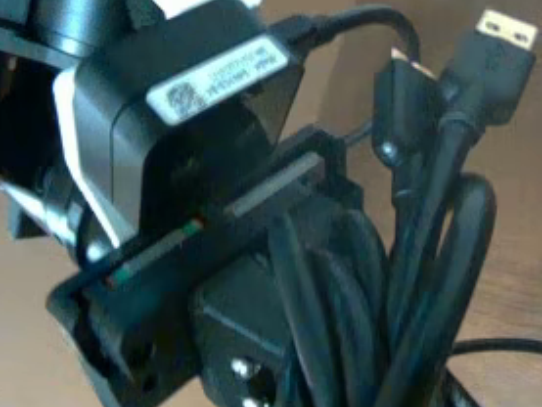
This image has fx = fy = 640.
(1) So how far away from us is point x=194, y=194 in this picture?
Solution: About 17.0 centimeters
(2) Which of point x=535, y=351 and point x=312, y=89 is the camera farther from?
Solution: Point x=312, y=89
(3) What's the depth of point x=497, y=331 in this frame?
Solution: About 38.4 centimeters
(4) How far is point x=40, y=337 from me, looking through this camera?
Solution: About 89.7 centimeters
(5) Judging by depth only, is point x=22, y=278 nearer to the viewer than point x=196, y=71? Answer yes or no.
Solution: No
